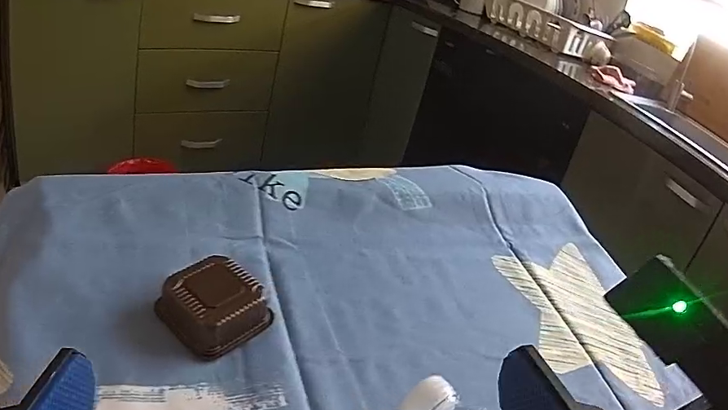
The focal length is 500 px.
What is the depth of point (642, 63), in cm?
126.4
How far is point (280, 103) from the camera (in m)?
1.723
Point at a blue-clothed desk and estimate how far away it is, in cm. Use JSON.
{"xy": [377, 268], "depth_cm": 44.0}
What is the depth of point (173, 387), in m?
0.301
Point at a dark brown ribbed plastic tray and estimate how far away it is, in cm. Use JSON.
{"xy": [215, 306], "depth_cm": 32.8}
